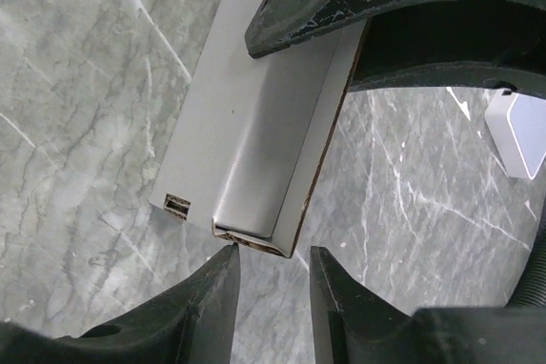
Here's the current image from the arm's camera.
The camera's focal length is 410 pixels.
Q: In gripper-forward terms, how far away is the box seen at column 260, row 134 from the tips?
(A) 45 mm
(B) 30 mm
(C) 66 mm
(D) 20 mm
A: B
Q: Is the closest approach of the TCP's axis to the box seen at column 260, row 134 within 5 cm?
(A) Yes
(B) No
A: A
